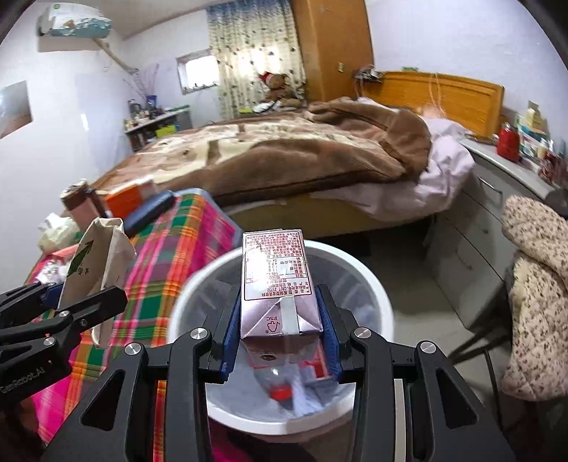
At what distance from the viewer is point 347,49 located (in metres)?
1.446

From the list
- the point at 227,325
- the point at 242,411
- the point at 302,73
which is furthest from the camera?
the point at 302,73

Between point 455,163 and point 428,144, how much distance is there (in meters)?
0.187

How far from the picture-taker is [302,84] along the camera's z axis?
2.184m

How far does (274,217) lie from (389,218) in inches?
13.72

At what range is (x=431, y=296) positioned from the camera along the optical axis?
28.14 inches

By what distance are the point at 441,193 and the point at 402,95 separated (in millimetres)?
1108

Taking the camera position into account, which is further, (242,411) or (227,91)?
(227,91)

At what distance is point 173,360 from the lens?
0.058 meters

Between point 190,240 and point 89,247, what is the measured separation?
0.242 metres

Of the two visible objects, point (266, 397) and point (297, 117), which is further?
point (297, 117)

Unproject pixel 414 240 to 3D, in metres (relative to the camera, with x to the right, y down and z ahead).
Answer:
(0.639, 0.041, 0.963)

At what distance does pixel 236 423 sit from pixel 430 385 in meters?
0.156

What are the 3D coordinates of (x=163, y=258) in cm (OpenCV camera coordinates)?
(-18.5, 4.2, 30.8)

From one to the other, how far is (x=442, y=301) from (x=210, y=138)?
4.998 ft

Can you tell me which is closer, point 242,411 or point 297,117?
point 242,411

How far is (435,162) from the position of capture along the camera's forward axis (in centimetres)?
55.0

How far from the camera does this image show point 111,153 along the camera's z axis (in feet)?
5.569

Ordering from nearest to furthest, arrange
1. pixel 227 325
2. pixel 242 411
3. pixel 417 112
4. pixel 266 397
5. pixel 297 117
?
pixel 227 325 → pixel 242 411 → pixel 266 397 → pixel 417 112 → pixel 297 117

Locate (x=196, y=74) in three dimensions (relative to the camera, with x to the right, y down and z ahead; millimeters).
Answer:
(-1037, -1910, 2089)

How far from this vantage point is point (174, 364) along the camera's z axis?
5.6 cm

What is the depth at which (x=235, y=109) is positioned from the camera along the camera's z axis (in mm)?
2342

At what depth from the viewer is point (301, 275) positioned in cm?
10.8
